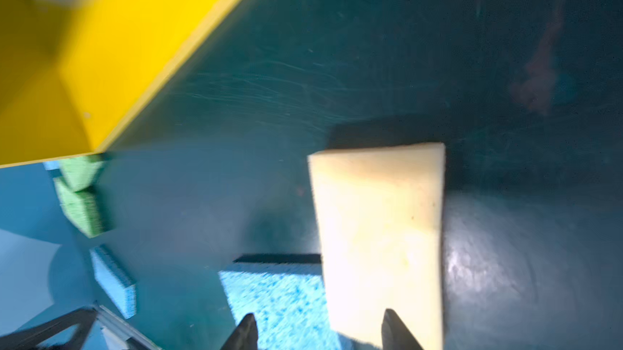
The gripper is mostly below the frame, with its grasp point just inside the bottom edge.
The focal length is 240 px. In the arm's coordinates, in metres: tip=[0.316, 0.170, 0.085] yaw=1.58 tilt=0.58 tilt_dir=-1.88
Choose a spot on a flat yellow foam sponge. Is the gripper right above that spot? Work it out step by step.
Flat yellow foam sponge: at (379, 231)
Spot straight below the gripper: (360, 257)
Offset right in the image ≈ 0.009 m
Offset up in the image ≈ 0.019 m
Image right, in the arm's axes = (cos(yaw), sin(yaw)) = (cos(1.58), sin(1.58)) = (-0.009, 1.000)
Image up, in the arm's axes = (-sin(yaw), cos(yaw)) = (-1.000, -0.009)
Move = offset right · image right + offset up · image up = 0.009 · (-0.009, 1.000) + 0.019 · (-1.000, -0.009) = (-0.019, 0.009) m
Goal = tip + move = (0.316, 0.170) + (-0.019, 0.009) = (0.297, 0.179) m
Distance to move = √((-0.019)² + 0.009²) = 0.021 m
Lined up (within 0.02 m)? 0.021 ≥ 0.02, so no
